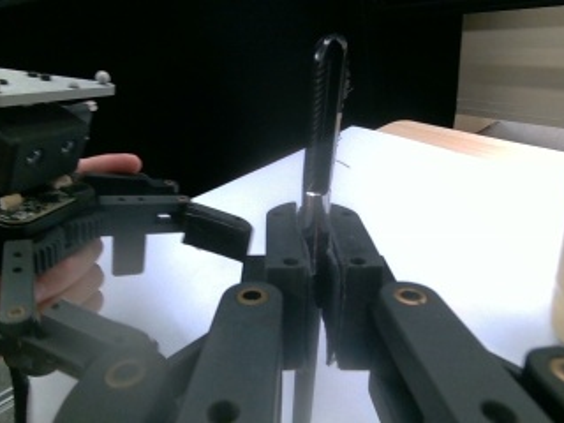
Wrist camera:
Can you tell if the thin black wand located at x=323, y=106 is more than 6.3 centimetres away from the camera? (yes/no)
yes
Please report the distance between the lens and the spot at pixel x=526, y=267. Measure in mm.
I'd estimate 290 millimetres.
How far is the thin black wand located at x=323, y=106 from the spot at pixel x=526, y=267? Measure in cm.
Roughly 28 centimetres.
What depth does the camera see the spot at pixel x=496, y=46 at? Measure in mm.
1432 millimetres from the camera.
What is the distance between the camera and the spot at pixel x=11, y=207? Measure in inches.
Maybe 6 inches.
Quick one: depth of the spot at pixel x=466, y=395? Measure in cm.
5 centimetres from the camera.
